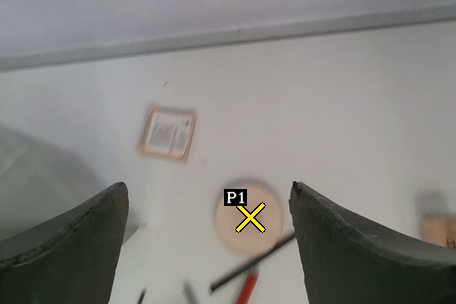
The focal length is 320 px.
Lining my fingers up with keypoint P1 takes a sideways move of 5 cm right.
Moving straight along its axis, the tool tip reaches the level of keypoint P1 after 11 cm.
